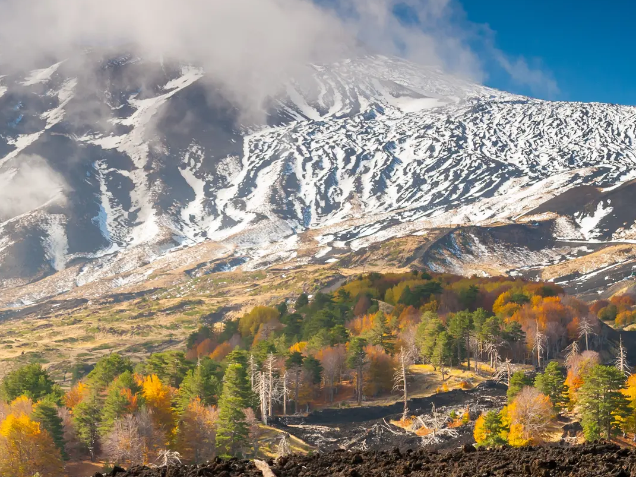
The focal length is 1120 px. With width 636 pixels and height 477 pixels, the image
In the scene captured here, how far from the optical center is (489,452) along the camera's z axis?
25.3 metres

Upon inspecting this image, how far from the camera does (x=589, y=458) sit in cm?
2286

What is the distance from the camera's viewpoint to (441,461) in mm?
24599

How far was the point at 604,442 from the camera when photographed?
24607mm
